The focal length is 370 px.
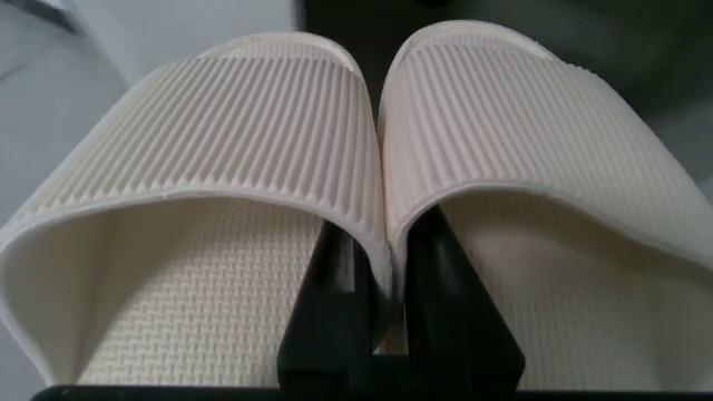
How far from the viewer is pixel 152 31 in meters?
0.348

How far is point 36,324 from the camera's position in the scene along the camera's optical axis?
10.1 centimetres

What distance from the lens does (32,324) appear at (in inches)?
3.91

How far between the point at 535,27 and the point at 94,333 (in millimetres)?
518

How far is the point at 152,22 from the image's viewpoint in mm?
338

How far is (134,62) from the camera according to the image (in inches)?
16.00

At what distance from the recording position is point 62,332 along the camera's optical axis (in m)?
0.109

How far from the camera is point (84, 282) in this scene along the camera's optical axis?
0.384 feet

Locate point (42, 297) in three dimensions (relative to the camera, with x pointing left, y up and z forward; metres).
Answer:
(0.089, -0.028, 0.104)

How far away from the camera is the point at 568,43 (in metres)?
0.448

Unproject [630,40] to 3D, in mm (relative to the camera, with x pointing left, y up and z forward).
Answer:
(-313, 180, 413)

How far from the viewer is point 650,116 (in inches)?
14.44

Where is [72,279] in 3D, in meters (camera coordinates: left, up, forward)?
(0.088, -0.025, 0.113)
